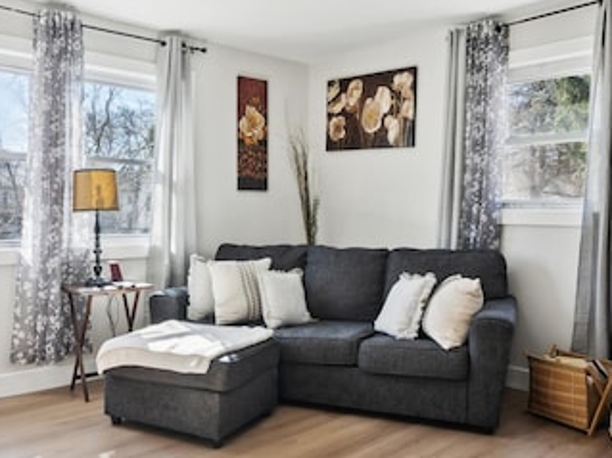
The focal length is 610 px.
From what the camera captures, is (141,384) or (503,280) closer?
(141,384)

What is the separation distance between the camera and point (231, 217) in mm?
4977

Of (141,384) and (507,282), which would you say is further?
(507,282)

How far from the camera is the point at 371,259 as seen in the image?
13.8 ft

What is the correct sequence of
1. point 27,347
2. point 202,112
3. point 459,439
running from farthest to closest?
1. point 202,112
2. point 27,347
3. point 459,439

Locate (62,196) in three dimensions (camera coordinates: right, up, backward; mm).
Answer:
(-1564, 214, -3863)

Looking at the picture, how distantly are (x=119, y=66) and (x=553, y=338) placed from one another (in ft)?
11.3

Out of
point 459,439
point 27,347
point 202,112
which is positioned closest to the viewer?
point 459,439

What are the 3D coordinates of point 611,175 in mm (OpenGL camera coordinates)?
(1735, 311, -3466)

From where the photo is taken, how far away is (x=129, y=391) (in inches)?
129

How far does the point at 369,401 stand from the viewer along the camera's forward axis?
11.5 feet

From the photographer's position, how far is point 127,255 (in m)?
4.30

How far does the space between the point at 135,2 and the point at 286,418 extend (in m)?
2.74

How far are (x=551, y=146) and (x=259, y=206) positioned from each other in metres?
2.37

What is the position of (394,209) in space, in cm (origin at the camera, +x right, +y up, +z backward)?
(70, 16, -479)

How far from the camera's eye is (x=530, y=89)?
13.2 ft

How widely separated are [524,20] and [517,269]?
1645mm

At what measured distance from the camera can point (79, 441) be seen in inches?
122

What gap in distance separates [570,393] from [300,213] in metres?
2.81

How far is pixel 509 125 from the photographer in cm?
412

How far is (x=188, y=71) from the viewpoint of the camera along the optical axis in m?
4.52

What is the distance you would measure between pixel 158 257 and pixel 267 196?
1.23 meters
